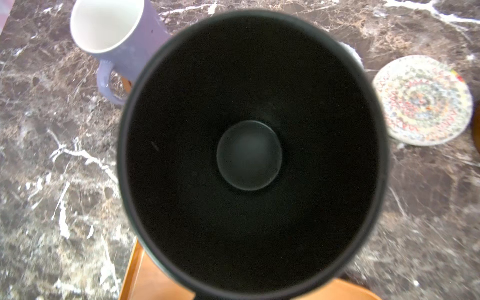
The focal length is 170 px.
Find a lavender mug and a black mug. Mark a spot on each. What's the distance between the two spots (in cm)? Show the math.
Lavender mug: at (117, 29), depth ~ 22.0 cm
Black mug: at (252, 157), depth ~ 14.4 cm
Gap across the image ~ 22.9 cm
Depth gap = 22.0 - 14.4 = 7.6 cm
Straight-line distance = sqrt(gap across the image**2 + depth gap**2) = sqrt(22.9**2 + 7.6**2) = 24.1 cm
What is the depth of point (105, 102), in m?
0.275
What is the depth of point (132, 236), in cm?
23.6
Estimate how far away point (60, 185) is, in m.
0.265
